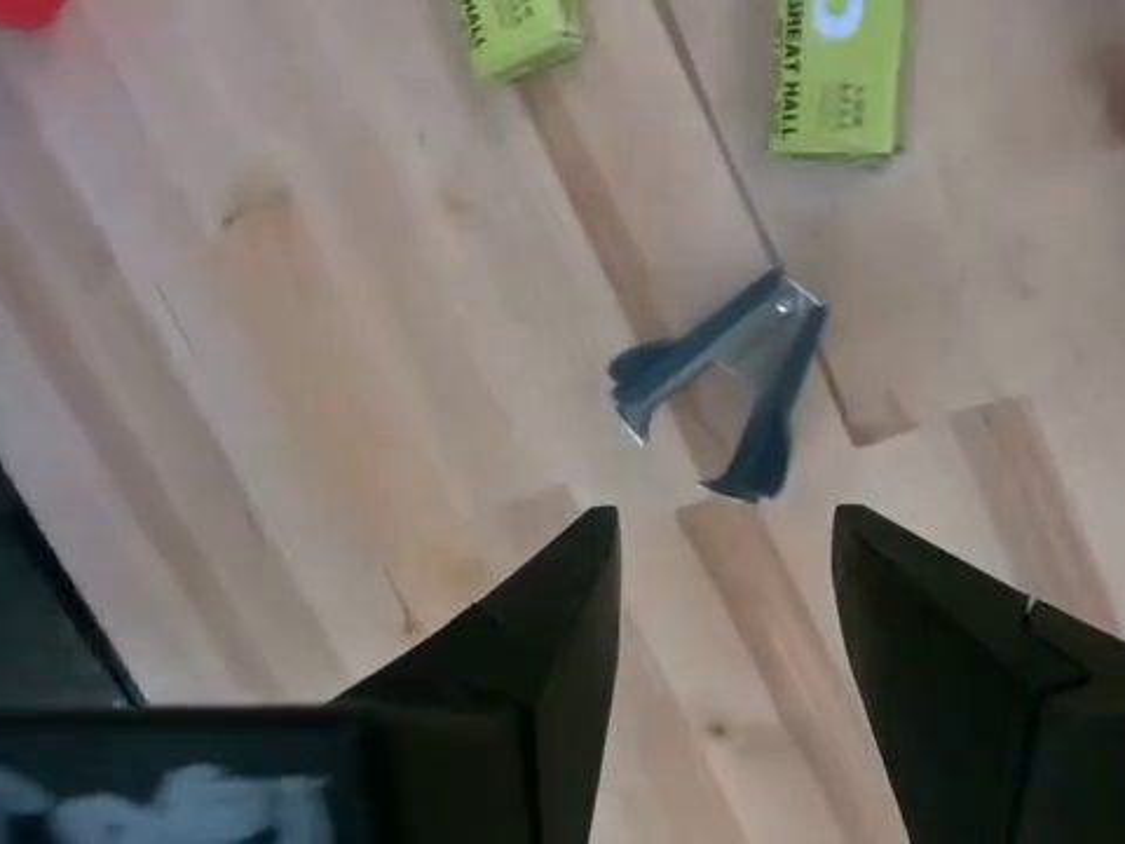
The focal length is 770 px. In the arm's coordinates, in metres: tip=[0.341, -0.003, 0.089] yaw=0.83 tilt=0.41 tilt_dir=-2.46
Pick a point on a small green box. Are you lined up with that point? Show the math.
Small green box: pixel (840, 38)
Spot straight below the gripper: (865, 387)
Error right in the image ≈ -0.008 m
Error up in the image ≈ 0.080 m
Image right, in the arm's axes = (cos(yaw), sin(yaw)) = (cos(0.83), sin(0.83)) = (0.675, 0.738)
Image up, in the arm's axes = (-sin(yaw), cos(yaw)) = (-0.738, 0.675)
Move = error right × image right + error up × image up = -0.008 × (0.675, 0.738) + 0.080 × (-0.738, 0.675) = (-0.064, 0.048) m
Goal = tip + move = (0.341, -0.003) + (-0.064, 0.048) = (0.277, 0.045) m
Length of the move = √((-0.064)² + 0.048²) = 0.080 m
Lined up (within 0.02 m)? 0.080 ≥ 0.02, so no
